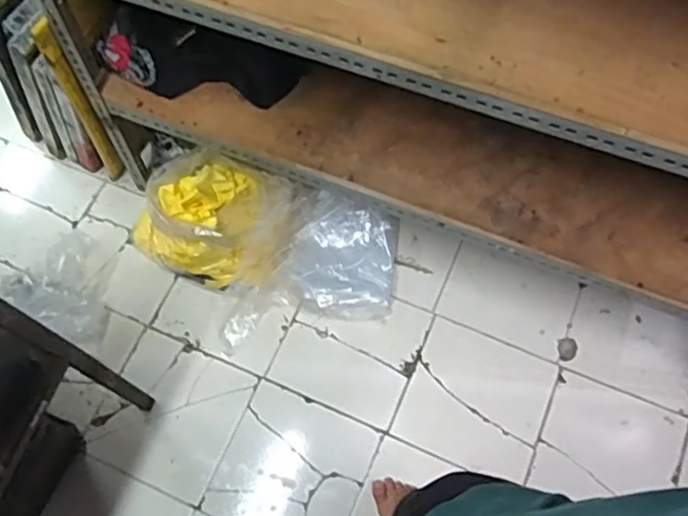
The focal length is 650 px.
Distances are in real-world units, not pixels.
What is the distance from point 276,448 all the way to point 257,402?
0.111 m

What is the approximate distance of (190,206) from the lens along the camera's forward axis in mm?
1425

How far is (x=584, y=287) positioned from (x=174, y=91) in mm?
1013

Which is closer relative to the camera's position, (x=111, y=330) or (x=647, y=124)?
(x=647, y=124)

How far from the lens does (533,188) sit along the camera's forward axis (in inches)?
47.17

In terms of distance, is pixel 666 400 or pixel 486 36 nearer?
pixel 486 36

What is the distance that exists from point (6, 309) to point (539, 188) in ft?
2.943

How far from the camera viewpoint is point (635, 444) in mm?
1422

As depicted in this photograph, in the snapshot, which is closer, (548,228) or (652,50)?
(652,50)

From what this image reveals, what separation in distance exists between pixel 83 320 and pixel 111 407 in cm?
21.1

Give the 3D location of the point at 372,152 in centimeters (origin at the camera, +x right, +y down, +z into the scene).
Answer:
(5.4, -20.1, 124.7)

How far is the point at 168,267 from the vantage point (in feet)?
5.092

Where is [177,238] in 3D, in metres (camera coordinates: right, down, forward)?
(-0.357, -0.042, 1.403)

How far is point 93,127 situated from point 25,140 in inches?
18.01

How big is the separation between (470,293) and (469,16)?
0.781m

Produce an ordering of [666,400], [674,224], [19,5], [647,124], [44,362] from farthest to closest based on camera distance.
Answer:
[666,400] → [19,5] → [674,224] → [44,362] → [647,124]

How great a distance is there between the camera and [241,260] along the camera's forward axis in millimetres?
1480

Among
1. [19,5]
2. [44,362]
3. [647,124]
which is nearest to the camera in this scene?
[647,124]

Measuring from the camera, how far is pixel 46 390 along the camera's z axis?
1034mm

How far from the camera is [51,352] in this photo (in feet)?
3.343

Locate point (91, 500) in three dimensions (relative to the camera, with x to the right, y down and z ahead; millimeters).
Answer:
(-542, 520, 1401)

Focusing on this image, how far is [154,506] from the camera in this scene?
4.585ft

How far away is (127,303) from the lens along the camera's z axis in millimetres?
1566
